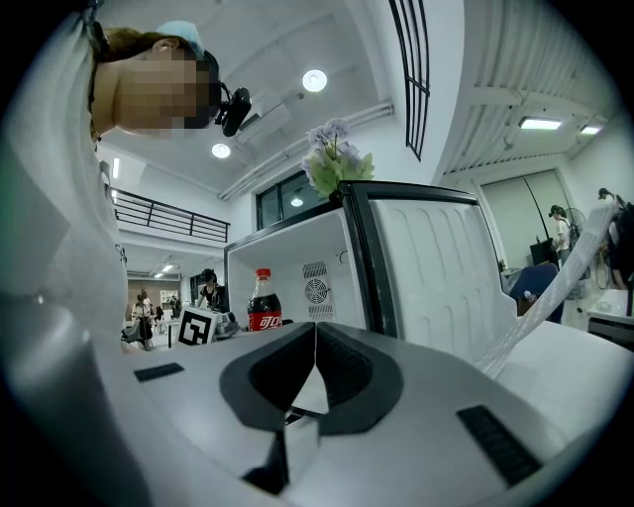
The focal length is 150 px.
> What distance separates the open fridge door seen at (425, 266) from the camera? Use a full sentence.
The distance between the lens and the open fridge door seen at (425, 266) is 0.21 m.
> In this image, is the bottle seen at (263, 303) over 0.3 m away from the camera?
Nope
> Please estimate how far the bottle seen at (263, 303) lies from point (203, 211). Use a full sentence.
The distance separating the bottle seen at (263, 303) and point (203, 211) is roughly 5.61 m.
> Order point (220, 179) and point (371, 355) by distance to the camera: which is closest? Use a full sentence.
Of point (220, 179) and point (371, 355), nearest the camera position is point (371, 355).
